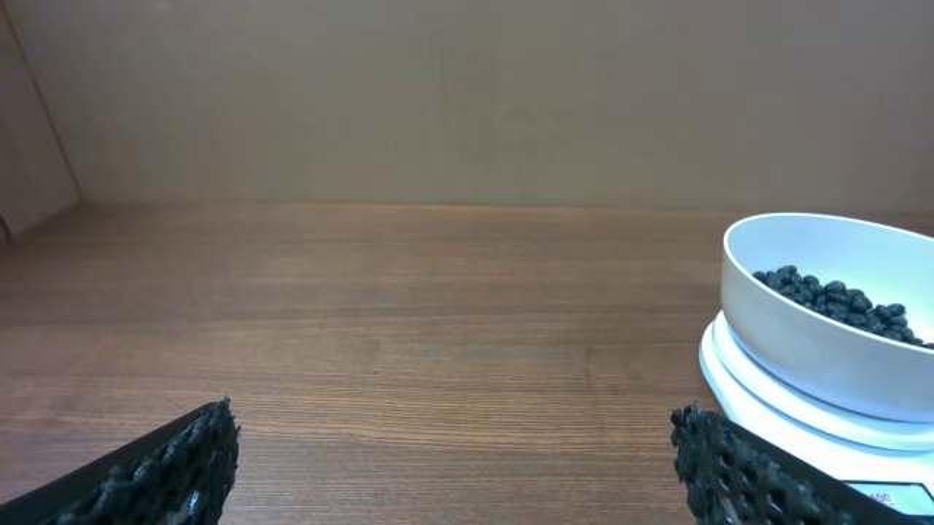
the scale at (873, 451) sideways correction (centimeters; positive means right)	22.7
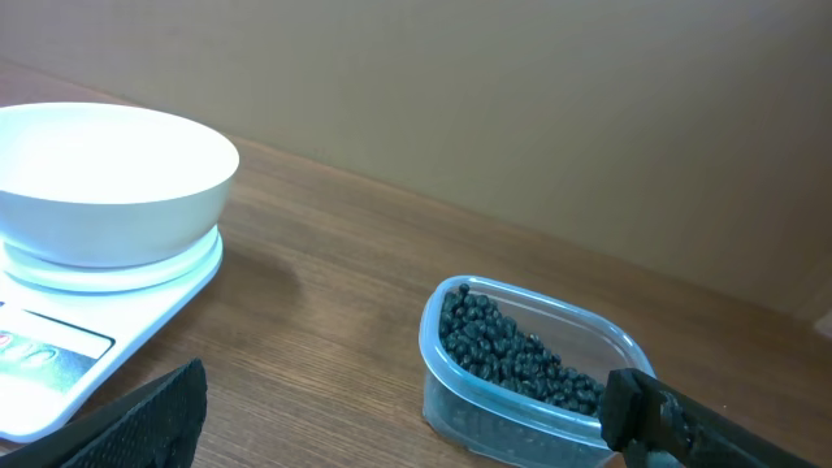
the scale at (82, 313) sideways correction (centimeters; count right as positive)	-20.9
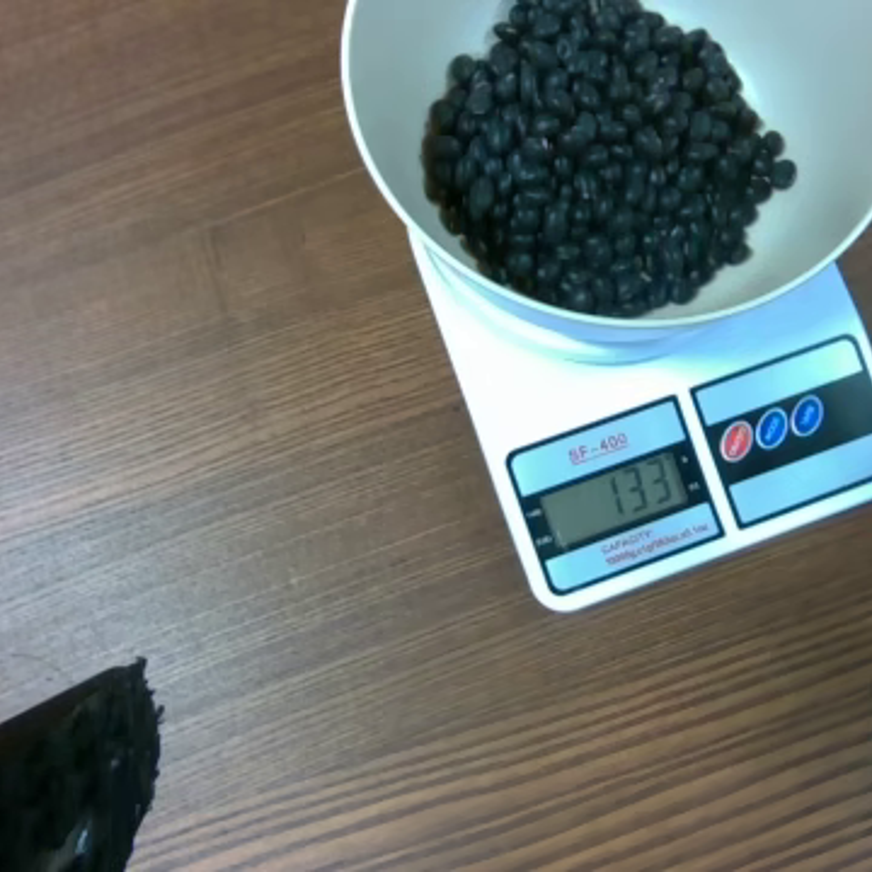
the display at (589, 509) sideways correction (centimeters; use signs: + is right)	1.9
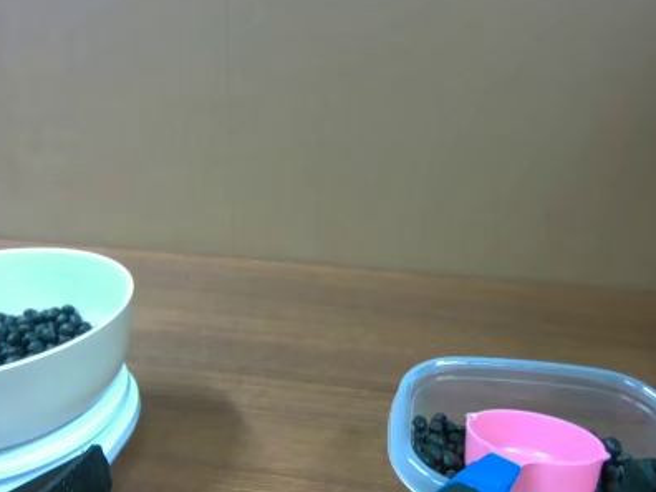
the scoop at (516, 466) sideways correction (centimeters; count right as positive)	6.7
